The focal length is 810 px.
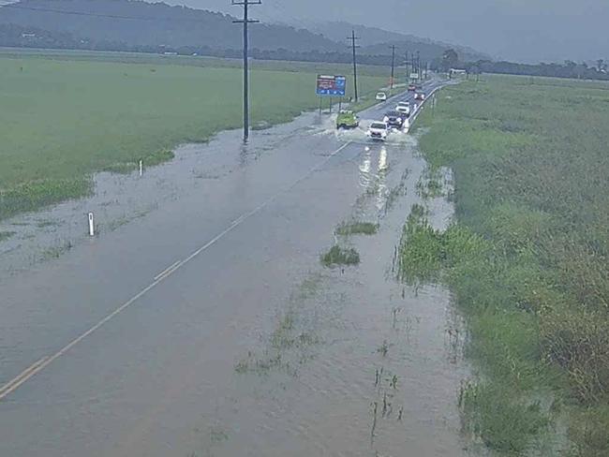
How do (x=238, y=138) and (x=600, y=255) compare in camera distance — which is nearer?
(x=600, y=255)

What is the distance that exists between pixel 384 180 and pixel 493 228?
12191 mm

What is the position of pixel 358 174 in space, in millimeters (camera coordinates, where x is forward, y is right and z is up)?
(37250, 2465, 2465)

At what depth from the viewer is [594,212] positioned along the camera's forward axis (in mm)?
24562

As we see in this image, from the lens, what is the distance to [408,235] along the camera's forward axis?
973 inches

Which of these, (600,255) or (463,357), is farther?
(600,255)

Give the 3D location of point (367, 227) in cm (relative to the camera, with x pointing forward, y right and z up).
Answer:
(2589, 201, 4)

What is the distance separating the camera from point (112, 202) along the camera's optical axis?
28.7 metres

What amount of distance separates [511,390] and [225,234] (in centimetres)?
1266

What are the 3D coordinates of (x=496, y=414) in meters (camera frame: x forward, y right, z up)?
(12.72, 2.99, -2.91)

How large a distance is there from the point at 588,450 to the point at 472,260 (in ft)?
31.8

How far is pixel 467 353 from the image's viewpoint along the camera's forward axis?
1567cm

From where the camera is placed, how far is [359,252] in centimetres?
2308

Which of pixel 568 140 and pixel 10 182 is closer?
pixel 10 182

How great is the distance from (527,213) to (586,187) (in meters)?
4.53

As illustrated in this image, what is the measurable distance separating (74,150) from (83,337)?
2542 centimetres

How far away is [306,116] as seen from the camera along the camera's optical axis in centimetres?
6906

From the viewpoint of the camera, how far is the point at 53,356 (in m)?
14.8

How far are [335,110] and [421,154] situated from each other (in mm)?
33186

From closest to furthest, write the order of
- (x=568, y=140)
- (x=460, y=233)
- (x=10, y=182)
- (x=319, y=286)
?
(x=319, y=286)
(x=460, y=233)
(x=10, y=182)
(x=568, y=140)

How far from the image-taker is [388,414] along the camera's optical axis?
13.1 m

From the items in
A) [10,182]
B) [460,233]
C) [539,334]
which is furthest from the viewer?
[10,182]

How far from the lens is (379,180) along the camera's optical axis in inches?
1407
